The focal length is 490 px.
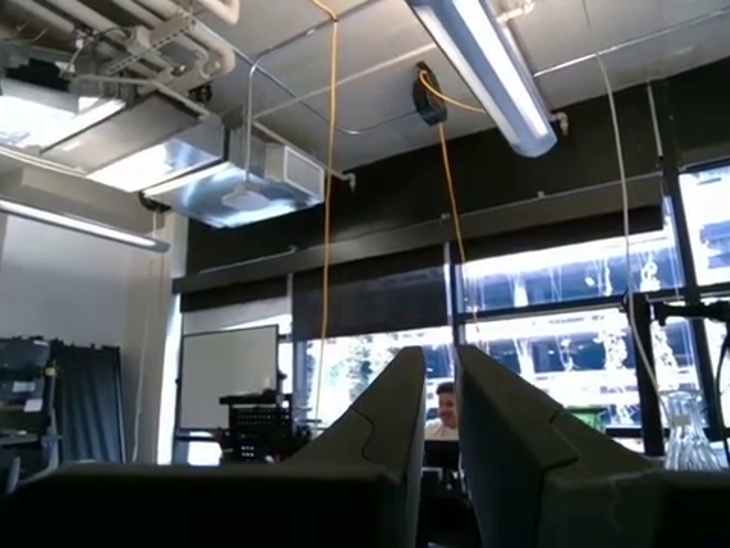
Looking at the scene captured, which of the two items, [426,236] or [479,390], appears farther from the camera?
[426,236]

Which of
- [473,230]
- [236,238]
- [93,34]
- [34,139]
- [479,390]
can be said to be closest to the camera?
[479,390]

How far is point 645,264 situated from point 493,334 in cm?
102.7

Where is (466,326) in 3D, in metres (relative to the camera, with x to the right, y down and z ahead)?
(0.699, 0.362, 3.359)

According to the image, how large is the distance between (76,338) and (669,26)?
172.93 inches

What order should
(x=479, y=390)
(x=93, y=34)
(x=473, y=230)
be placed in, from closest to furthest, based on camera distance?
(x=479, y=390)
(x=93, y=34)
(x=473, y=230)

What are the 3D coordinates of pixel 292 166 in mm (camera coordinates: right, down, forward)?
(-491, -734, 3418)

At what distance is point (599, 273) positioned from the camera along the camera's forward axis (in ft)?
9.85

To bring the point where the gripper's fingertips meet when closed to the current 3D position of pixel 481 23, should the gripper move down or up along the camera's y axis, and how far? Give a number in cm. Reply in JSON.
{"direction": "up", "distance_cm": 94.6}

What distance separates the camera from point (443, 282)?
3.44m

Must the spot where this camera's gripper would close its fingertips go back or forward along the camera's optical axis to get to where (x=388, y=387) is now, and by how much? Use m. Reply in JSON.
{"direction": "back", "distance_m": 0.028}

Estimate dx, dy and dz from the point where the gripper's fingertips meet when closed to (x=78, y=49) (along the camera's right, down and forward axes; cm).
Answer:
(-131.4, -103.8, 218.5)

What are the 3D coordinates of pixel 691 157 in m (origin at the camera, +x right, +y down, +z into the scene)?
(1.867, -0.666, 2.706)

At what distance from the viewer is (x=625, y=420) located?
282.3 cm

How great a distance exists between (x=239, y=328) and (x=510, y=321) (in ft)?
6.80

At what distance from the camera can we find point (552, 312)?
3.11 m

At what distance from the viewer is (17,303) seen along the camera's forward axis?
11.769 ft

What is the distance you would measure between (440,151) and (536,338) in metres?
1.47

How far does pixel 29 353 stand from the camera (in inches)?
118.86

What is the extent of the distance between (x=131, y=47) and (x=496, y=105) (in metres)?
1.68

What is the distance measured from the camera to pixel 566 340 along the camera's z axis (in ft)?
10.03

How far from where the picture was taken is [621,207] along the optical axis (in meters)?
2.86

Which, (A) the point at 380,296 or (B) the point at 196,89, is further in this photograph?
(A) the point at 380,296

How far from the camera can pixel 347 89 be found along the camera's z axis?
2959 mm

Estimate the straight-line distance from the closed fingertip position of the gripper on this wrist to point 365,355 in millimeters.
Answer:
3538

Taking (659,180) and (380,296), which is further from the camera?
(380,296)

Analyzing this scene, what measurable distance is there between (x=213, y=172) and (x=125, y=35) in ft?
3.46
